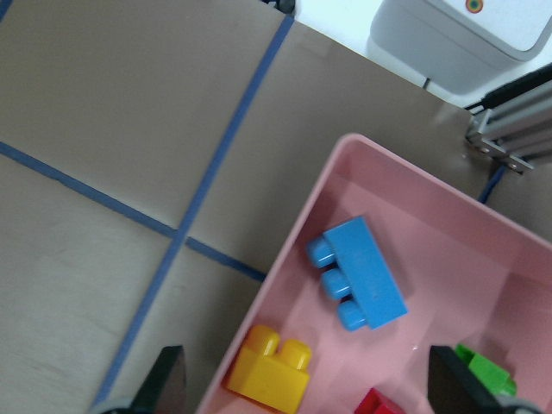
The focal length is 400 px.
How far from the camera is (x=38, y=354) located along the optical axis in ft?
1.20

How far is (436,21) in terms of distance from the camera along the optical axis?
14.65 inches

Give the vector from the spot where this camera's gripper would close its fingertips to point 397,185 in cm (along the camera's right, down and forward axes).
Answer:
(8.5, -7.6, 16.9)

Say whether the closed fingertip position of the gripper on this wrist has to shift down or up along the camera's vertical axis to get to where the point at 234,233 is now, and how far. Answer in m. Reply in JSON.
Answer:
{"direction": "up", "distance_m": 0.034}

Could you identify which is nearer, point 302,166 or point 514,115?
point 514,115

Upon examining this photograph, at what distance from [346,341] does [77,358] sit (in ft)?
0.82

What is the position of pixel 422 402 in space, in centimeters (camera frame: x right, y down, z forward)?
(13.7, 18.5, 38.1)

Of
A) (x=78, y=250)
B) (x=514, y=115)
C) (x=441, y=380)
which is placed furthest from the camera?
(x=78, y=250)

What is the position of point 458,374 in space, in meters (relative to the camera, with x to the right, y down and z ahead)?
(0.055, 0.051, 0.123)

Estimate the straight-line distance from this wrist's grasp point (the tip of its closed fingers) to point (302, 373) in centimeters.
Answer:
20.7

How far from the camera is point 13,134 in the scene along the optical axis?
369 mm

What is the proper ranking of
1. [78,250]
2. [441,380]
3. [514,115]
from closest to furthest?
[441,380], [514,115], [78,250]

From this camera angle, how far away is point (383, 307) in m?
0.35

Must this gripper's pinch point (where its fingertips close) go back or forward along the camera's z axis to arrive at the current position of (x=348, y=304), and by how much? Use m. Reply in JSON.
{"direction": "forward", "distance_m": 0.194}

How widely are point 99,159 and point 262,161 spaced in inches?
5.99

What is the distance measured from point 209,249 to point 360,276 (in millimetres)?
140

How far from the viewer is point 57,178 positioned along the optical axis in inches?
14.58

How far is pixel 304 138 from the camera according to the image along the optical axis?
15.16 inches

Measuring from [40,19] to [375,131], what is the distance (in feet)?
1.10

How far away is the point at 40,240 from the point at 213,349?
0.19 m

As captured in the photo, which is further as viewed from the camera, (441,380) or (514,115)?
(514,115)

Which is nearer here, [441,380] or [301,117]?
[441,380]

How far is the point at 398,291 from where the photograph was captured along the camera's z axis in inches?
13.71

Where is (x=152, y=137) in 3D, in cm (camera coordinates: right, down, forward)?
(-11.9, -6.7, 37.7)

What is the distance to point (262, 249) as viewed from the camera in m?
0.38

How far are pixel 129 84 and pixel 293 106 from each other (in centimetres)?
15.6

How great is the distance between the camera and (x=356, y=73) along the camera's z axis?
390 mm
